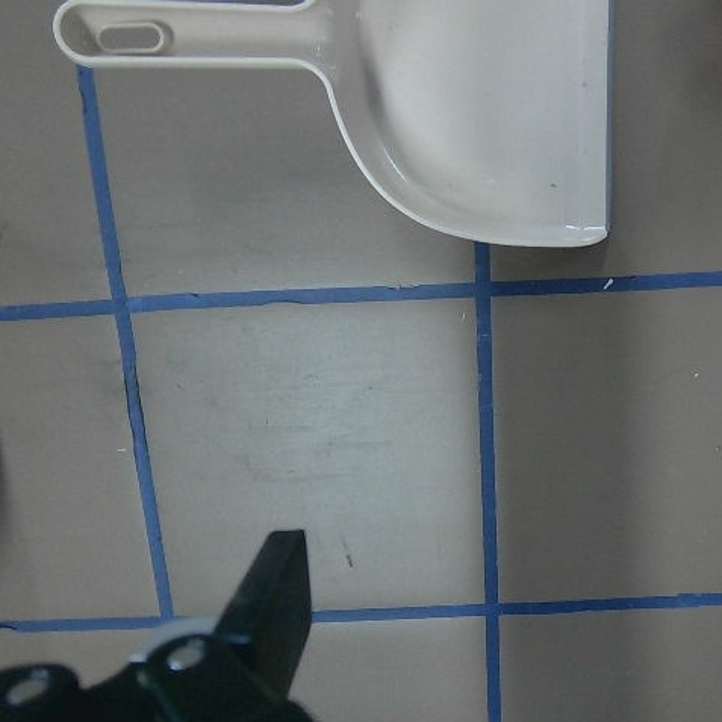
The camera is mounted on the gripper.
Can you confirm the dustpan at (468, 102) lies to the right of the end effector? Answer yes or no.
No
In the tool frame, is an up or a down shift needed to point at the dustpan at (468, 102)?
Go up.
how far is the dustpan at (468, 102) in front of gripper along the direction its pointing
31.2 cm more.
